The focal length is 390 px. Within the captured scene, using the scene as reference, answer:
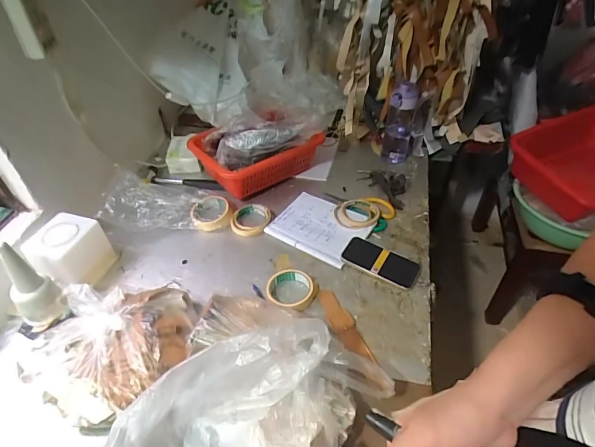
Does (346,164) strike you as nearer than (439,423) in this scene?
No

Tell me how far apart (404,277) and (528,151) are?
630 millimetres

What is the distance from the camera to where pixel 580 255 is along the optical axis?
1.217 ft

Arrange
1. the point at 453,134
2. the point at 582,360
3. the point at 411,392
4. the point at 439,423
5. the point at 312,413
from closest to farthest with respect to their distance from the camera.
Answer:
1. the point at 439,423
2. the point at 582,360
3. the point at 312,413
4. the point at 411,392
5. the point at 453,134

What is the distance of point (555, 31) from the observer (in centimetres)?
103.3

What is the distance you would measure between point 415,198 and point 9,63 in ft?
2.920

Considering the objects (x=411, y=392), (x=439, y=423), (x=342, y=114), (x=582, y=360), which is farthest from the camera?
(x=342, y=114)

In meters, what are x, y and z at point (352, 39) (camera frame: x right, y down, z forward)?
(0.148, -0.499, 1.060)

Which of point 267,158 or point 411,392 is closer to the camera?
point 411,392

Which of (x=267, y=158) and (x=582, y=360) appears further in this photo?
(x=267, y=158)

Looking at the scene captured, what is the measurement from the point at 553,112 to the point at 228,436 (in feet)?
4.676

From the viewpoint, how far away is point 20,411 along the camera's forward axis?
0.625m

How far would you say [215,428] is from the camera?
559mm

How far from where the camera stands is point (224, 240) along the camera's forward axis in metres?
0.909

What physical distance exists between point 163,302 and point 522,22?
1.114 m

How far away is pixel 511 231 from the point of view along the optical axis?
1.379m

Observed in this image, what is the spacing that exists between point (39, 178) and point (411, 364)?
904 millimetres

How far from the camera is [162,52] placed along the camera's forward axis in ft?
3.618

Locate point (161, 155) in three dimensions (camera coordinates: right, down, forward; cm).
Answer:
(-41.9, -20.7, 119.7)

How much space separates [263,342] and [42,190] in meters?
0.723

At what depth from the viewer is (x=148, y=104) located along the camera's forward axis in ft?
3.675

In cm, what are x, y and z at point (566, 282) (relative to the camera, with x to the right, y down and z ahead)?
(23.6, 5.2, 34.2)

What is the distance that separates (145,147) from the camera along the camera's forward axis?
46.38 inches
